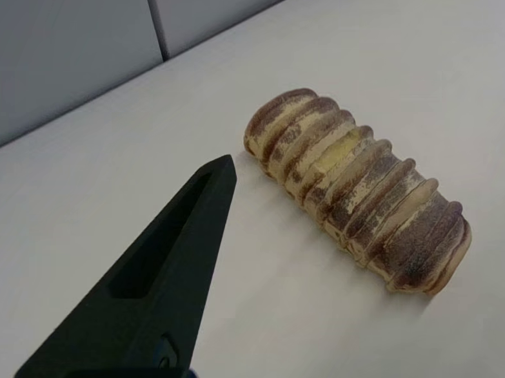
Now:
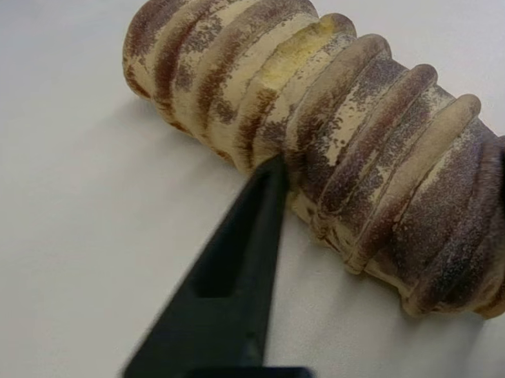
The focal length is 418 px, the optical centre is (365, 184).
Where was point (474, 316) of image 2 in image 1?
[423, 295]
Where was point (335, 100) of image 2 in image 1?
[353, 183]
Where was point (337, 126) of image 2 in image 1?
[354, 195]
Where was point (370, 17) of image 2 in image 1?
[385, 100]
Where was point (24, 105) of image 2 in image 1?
[182, 154]
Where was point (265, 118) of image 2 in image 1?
[316, 185]
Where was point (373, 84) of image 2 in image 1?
[376, 173]
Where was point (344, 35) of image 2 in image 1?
[365, 139]
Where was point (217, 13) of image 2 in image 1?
[299, 122]
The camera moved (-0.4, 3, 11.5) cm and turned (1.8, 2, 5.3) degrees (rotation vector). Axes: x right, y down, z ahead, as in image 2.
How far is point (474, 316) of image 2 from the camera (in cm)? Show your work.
Match in image 1: (423, 295)
Lens distortion: small
Without the rotation = (423, 295) rotated by (-1.8, -2, -5.3) degrees = (419, 303)
Disparity in x = 419 - 474 = -55 px
Pixels from centre = 419 - 365 = 54 px
Depth = (focal length * move right - pixels from centre * move ahead) / disparity = (418 * (-0.4) - 54 * 11.5) / (-55) = (-167.2 - 621) / (-55) = -788.2 / (-55) = 14.3 cm
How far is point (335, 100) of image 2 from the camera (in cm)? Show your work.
Match in image 1: (353, 183)
Lens distortion: small
Without the rotation = (353, 183) rotated by (-1.8, -2, -5.3) degrees = (339, 198)
Disparity in y = 198 - 100 = 98 px
Pixels from centre = 198 - 184 = 14 px
Depth = (focal length * move down - pixels from centre * move ahead) / disparity = (418 * 3 - 14 * 11.5) / 98 = (1254 - 161) / 98 = 1093 / 98 = 11.2 cm
